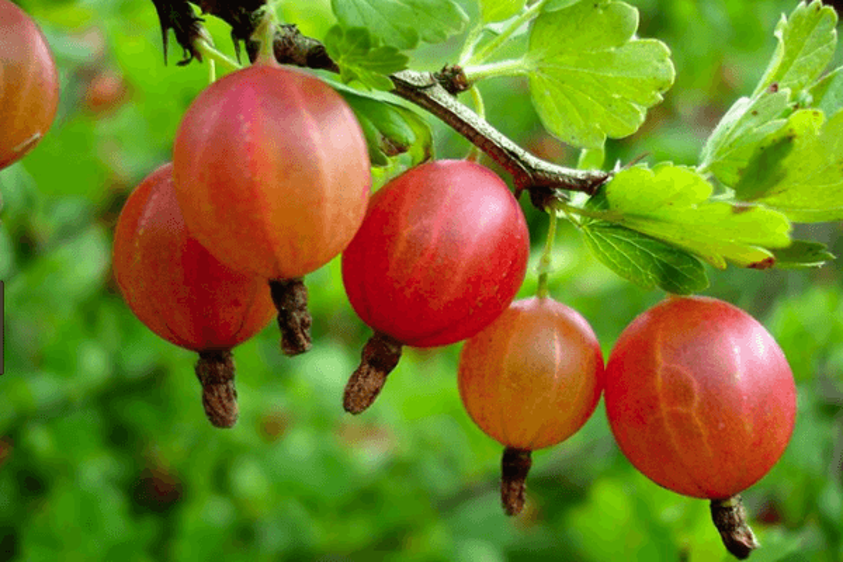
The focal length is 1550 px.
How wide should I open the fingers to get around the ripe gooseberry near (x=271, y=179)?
approximately 0.7 inches
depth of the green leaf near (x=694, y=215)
approximately 6.5 inches
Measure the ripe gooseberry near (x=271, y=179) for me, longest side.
approximately 1.0 inches
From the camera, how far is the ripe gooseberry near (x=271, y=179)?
approximately 5.5 inches
